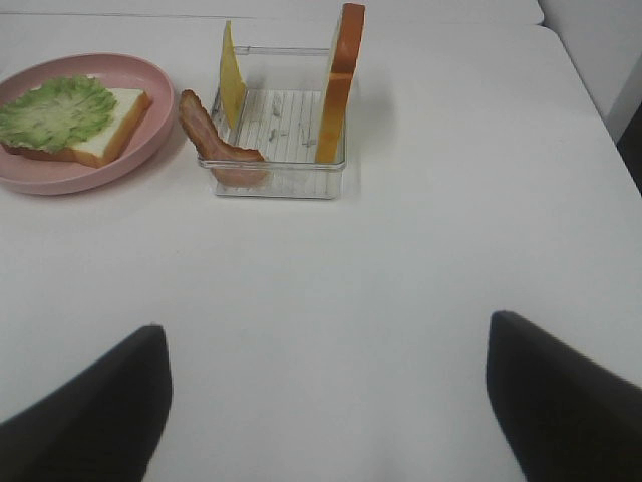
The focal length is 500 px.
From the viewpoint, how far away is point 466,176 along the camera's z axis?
0.495 m

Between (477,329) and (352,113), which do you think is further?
(352,113)

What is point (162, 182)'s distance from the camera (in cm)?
49.2

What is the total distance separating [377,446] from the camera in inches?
13.07

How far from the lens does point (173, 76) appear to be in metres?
0.604

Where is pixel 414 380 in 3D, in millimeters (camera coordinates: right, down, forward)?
(67, 112, 361)

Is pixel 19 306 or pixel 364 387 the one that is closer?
pixel 364 387

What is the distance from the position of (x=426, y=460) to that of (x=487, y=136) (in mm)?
338

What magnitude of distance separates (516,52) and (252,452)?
1.815ft

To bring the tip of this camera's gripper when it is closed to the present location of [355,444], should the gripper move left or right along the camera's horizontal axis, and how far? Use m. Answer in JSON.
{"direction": "right", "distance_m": 0.022}

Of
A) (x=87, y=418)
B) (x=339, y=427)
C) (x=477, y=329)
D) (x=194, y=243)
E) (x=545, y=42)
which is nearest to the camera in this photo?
(x=87, y=418)

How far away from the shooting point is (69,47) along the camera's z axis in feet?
2.106

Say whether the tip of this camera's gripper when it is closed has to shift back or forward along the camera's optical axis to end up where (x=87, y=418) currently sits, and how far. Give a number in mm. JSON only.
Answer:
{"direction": "back", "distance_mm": 39}

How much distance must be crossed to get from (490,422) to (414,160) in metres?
0.261

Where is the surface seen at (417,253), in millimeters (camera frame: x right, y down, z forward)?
(84, 26, 434)

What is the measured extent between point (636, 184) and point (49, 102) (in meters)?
0.619

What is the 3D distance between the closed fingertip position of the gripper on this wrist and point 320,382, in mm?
253

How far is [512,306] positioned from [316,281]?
157mm

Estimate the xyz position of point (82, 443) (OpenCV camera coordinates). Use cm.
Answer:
(-3.7, 3.4, 7.9)

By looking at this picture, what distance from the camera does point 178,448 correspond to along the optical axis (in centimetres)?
33.2

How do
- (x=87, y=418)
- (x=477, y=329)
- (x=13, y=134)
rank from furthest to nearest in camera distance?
(x=13, y=134)
(x=477, y=329)
(x=87, y=418)

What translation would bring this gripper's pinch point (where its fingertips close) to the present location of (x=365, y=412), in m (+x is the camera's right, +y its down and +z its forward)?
(0.030, 0.099, 0.226)

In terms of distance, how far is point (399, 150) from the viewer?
20.50 inches

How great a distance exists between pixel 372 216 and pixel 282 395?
0.183 meters

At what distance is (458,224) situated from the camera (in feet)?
1.492

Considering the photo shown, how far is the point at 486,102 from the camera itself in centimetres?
56.9

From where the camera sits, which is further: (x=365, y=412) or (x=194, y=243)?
(x=194, y=243)
